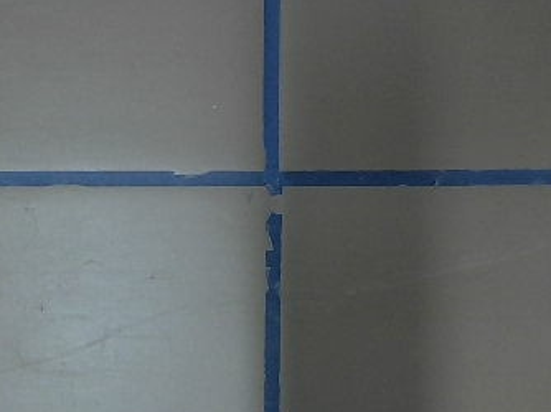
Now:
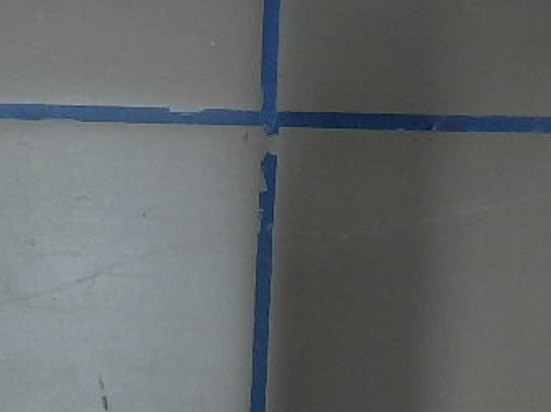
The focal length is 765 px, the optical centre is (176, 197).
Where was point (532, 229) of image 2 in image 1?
[537, 280]
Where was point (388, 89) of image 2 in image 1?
[389, 147]
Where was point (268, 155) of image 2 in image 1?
[272, 215]
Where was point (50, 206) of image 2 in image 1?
[58, 271]
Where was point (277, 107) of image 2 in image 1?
[280, 167]
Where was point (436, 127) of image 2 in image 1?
[438, 182]
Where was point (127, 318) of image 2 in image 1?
[138, 381]
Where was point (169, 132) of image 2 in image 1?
[173, 195]
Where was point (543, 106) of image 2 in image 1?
[543, 158]
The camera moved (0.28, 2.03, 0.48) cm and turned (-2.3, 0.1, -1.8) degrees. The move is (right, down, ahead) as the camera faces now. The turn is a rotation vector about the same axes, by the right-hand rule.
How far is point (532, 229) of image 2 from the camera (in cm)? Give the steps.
Same point in image 1: (537, 280)
Lens distortion: small
Corrected for the turn = (537, 280) rotated by (2.3, -0.1, 1.8) degrees = (532, 260)
Disparity in y = 260 - 229 = 31 px
Pixels from centre = 260 - 197 = 63 px
Depth = (focal length × move down - pixels from centre × move ahead) / disparity = (765 × 2.03 - 63 × 0.48) / 31 = (1552.95 - 30.24) / 31 = 1522.71 / 31 = 49.1 cm
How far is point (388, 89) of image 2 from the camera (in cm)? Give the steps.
Same point in image 1: (389, 147)
Lens distortion: small
Corrected for the turn = (389, 147) rotated by (2.3, -0.1, 1.8) degrees = (390, 123)
Disparity in y = 123 - 89 = 34 px
Pixels from centre = 123 - 197 = -74 px
Depth = (focal length × move down - pixels from centre × move ahead) / disparity = (765 × 2.03 - (-74) × 0.48) / 34 = (1552.95 - (-35.52)) / 34 = 1588.47 / 34 = 46.7 cm
